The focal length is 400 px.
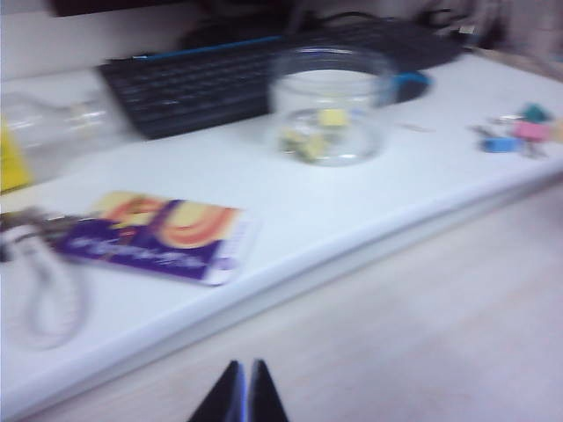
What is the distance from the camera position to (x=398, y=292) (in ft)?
0.970

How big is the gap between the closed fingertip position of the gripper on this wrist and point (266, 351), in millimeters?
170

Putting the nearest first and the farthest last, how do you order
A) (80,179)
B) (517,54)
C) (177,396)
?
(177,396)
(80,179)
(517,54)

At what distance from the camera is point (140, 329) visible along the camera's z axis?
0.662 feet

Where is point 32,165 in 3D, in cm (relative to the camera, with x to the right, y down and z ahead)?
(-18.7, -3.4, 29.4)

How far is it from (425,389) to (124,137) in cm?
31.7

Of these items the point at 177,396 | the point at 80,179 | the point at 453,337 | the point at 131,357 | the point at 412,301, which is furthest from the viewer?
the point at 80,179

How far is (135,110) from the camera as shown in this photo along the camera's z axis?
36.1 centimetres

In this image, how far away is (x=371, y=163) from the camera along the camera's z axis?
32.9 cm

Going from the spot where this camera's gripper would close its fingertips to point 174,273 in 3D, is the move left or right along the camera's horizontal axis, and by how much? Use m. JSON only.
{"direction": "left", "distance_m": 0.055}

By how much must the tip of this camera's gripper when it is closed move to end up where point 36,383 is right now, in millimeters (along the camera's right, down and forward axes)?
(-104, 39, 85)

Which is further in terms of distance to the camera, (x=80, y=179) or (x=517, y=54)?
(x=517, y=54)

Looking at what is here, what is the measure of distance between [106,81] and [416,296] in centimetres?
35.7

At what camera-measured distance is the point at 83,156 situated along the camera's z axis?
13.28 inches

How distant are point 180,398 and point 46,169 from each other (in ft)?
0.653

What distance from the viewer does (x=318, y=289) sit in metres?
0.297

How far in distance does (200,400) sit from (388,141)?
0.256 metres

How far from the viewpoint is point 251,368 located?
24.7cm

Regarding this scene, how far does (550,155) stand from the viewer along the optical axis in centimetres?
33.8

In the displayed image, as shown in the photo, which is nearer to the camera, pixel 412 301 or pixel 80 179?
pixel 412 301

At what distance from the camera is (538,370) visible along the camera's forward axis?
0.244 m

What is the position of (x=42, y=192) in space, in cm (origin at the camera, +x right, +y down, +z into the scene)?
(-18.2, -1.4, 29.6)

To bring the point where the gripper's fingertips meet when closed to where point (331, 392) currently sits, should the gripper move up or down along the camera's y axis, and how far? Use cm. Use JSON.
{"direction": "down", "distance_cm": 6.8}

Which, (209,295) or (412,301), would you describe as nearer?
(209,295)

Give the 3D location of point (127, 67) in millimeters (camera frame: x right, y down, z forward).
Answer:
(-171, -154, 427)

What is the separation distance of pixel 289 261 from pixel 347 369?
0.076 meters

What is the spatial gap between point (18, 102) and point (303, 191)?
0.215m
